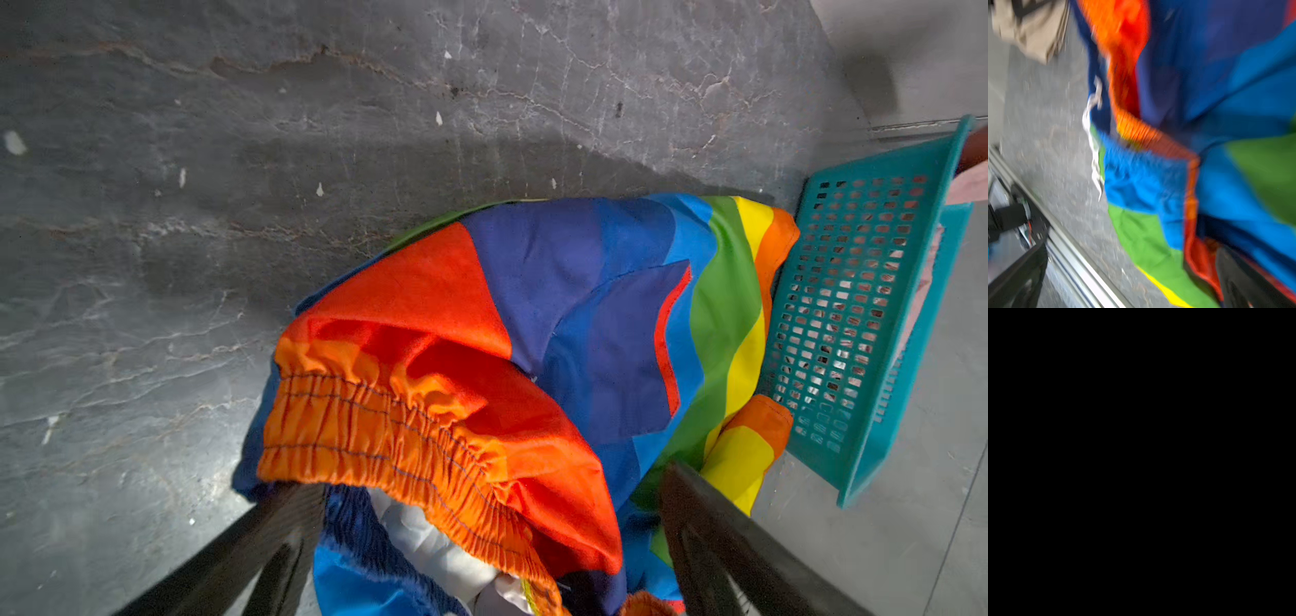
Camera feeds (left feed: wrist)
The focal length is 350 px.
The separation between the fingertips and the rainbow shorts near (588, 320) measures 14.2 centimeters.
